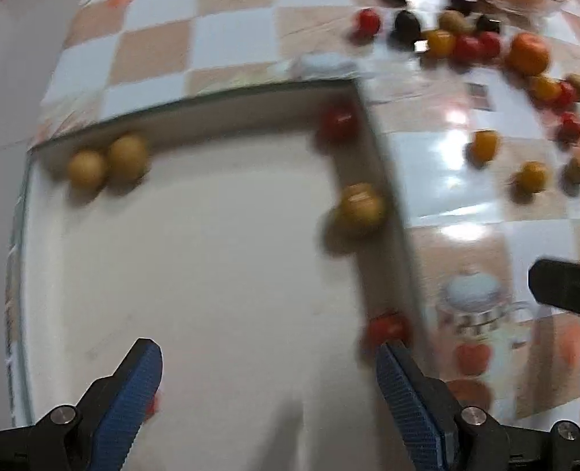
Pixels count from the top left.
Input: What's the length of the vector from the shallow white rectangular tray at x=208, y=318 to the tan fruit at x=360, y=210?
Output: Roughly 9.6 centimeters.
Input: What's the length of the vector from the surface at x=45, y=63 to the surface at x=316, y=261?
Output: Roughly 135.8 centimeters.
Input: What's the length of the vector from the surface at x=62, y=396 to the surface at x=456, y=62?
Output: Roughly 36.1 centimeters.
